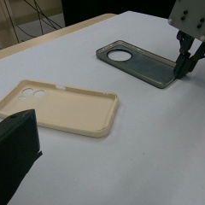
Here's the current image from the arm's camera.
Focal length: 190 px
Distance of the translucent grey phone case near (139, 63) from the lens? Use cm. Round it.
36 centimetres
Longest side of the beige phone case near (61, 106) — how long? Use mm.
171 millimetres
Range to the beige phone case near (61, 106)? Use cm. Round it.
28 centimetres
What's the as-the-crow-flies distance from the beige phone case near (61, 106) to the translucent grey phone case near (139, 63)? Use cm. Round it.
18 centimetres
